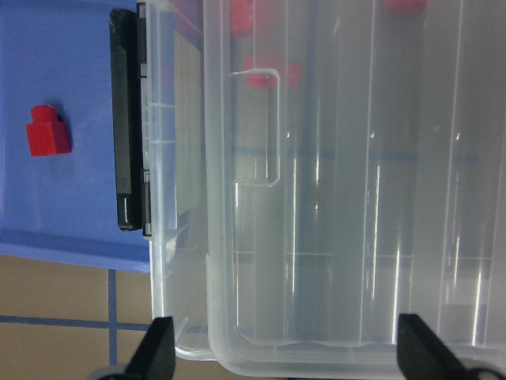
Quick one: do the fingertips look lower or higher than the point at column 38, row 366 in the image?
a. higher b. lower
a
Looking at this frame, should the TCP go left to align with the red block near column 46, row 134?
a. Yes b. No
a
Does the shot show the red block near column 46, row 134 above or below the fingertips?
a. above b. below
a
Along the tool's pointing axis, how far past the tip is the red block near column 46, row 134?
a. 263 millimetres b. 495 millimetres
a
